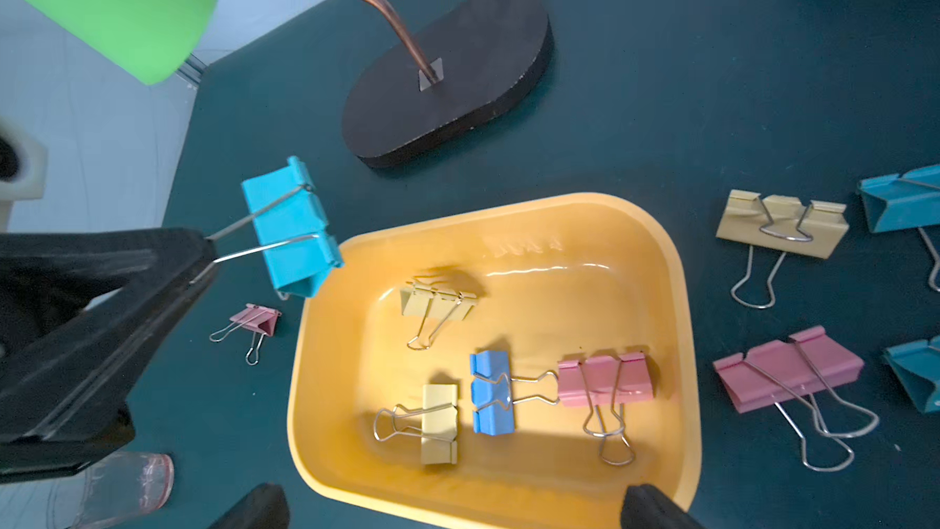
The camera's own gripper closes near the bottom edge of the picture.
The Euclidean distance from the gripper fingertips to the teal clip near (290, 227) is 109 mm.
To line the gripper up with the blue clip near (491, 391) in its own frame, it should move 32 mm to the right and 69 mm down.
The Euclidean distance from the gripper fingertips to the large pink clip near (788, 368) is 198 mm.
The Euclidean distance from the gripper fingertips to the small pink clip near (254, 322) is 357 mm.
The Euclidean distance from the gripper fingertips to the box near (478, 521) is 102 mm.
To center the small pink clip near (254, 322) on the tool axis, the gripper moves 209 mm to the left and 98 mm down.
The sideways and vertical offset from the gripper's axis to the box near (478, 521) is 17 mm to the right and 85 mm down.
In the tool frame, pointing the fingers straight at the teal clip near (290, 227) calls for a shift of 61 mm to the left and 52 mm up.
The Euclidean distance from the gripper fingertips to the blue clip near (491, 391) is 152 mm.
